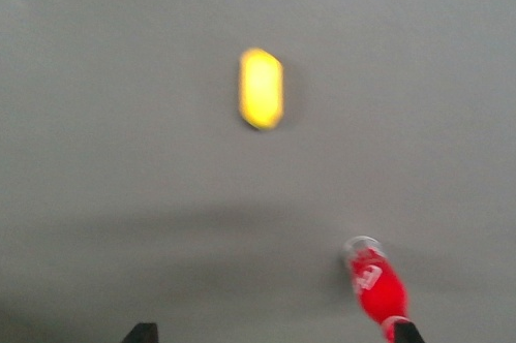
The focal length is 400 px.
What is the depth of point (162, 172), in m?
0.482
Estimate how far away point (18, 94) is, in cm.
44.5
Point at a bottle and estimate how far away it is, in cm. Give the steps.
Pixel: (380, 291)
Edge pixels: (359, 300), (398, 279)
Size in pixels = sqrt((398 - 359)^2 + (300 - 279)^2) = 44 px
Actual size ≈ 4.6 cm
Depth = focal length * actual size / size in pixels = 400 * 4.6 / 44 = 41.8 cm
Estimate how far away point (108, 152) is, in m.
0.471
